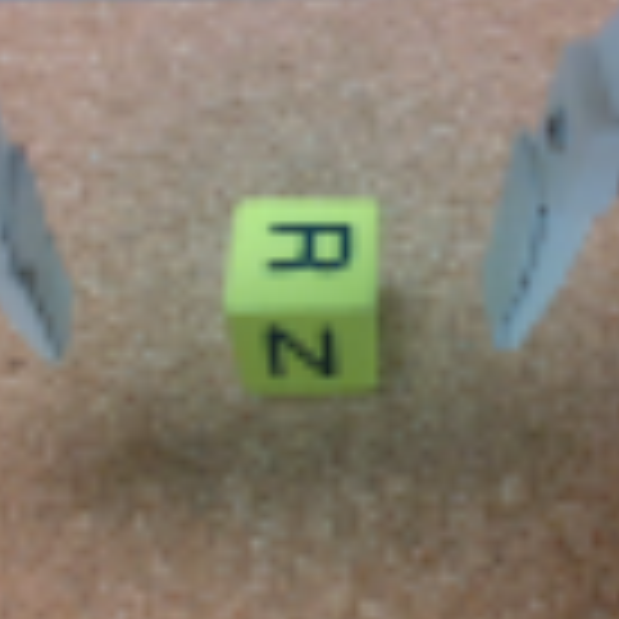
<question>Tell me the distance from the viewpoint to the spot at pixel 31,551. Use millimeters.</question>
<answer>217 mm.</answer>
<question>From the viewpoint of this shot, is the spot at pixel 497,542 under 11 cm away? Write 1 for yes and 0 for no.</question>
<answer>0</answer>
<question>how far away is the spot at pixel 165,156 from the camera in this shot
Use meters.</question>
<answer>0.295 m.</answer>
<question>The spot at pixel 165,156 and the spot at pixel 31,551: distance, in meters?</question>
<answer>0.130 m.</answer>
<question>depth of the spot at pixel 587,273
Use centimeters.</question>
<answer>25.4 cm.</answer>
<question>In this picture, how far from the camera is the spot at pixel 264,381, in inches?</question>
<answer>9.1 in.</answer>
